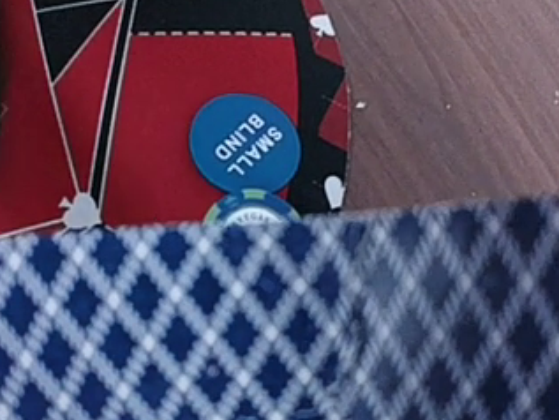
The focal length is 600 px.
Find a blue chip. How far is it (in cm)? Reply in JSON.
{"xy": [244, 140], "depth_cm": 25.0}
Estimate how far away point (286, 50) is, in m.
0.270
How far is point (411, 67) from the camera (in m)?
0.296
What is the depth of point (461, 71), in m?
0.308
